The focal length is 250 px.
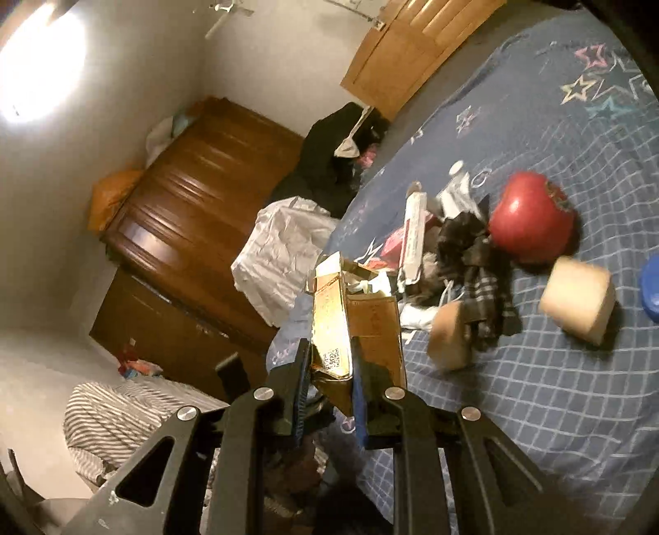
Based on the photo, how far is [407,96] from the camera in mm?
1422

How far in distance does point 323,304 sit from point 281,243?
57.77 inches

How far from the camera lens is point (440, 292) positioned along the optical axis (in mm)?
263

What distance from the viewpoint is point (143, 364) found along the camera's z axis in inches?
78.47

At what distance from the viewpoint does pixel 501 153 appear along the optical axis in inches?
10.63

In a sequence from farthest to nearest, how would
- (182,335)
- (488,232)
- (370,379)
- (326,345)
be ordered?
(182,335) > (488,232) > (326,345) > (370,379)

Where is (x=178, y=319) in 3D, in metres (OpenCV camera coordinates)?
(-1.439, 0.374, 2.077)

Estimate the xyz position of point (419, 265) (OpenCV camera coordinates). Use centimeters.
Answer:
(9.7, -1.7, 26.2)

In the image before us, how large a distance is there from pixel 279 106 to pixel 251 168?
0.741 m

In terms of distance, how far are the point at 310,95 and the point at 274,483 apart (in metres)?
2.496

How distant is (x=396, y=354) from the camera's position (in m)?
0.132

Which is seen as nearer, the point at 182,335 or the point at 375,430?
the point at 375,430

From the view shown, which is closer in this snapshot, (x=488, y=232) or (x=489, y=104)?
(x=488, y=232)

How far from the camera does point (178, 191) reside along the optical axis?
71.94 inches

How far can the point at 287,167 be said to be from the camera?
86.78 inches

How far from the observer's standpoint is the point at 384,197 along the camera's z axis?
767 mm

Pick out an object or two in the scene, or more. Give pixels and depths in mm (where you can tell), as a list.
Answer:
- blue star-printed checked cover [556, 391]
- red apple [531, 216]: 132 mm
